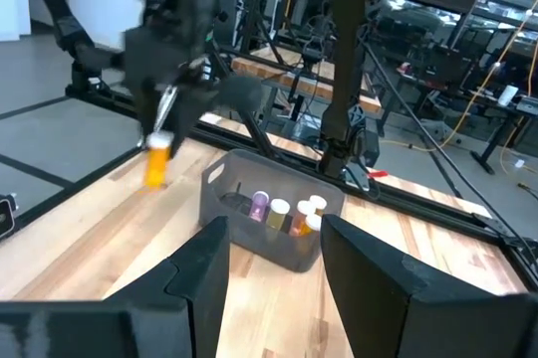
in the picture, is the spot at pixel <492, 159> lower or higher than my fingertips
higher
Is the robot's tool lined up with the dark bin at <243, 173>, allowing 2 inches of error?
no
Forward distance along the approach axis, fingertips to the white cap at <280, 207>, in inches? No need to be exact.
roughly 12 inches
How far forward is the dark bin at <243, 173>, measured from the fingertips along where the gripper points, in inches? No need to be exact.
roughly 16 inches
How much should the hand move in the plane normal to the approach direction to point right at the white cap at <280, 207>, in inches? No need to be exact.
1 inch to the right, 6 inches down
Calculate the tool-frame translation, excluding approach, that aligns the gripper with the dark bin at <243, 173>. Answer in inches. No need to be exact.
1 inch left, then 5 inches down
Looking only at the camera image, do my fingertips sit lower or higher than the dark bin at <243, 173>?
lower
